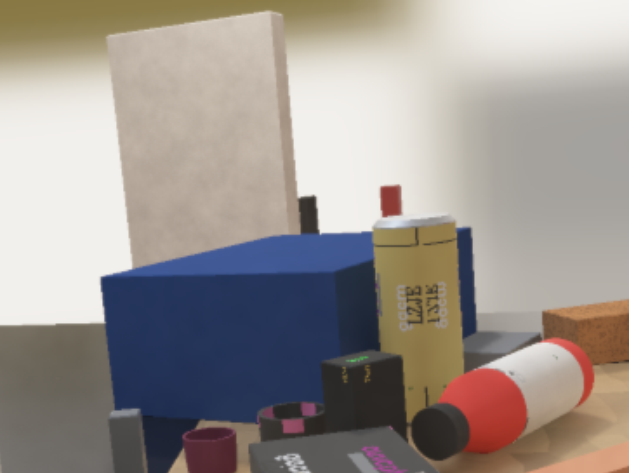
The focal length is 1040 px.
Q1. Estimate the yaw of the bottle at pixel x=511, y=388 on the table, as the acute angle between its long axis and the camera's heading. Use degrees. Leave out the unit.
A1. 39

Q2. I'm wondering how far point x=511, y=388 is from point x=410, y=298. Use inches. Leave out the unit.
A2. 4

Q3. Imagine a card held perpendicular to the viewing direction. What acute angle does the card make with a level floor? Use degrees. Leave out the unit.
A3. 85

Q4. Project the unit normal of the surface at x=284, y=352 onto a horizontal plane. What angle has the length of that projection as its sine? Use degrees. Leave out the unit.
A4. 90

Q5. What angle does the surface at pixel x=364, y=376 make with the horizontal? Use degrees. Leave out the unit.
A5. 89

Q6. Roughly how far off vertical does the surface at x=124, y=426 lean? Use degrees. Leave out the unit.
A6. 1

